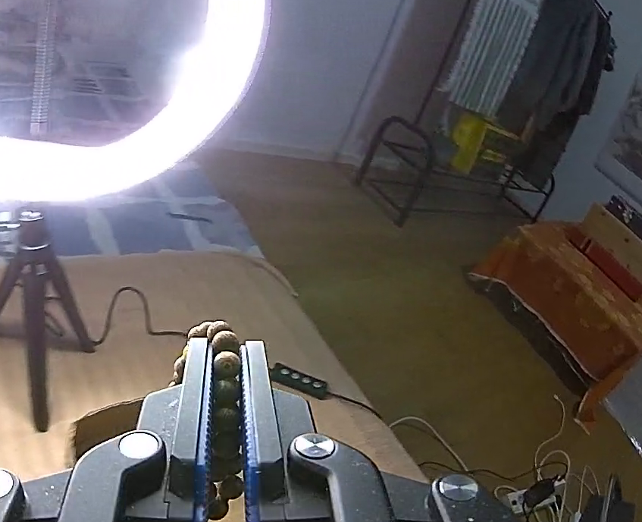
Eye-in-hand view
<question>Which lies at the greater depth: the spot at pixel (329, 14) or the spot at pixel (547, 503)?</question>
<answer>The spot at pixel (329, 14)</answer>
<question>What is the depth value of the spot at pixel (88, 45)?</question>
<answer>1.27 m</answer>
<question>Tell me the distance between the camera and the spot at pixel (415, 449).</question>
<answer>0.98 m</answer>
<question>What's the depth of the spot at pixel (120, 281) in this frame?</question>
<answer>0.55 m</answer>
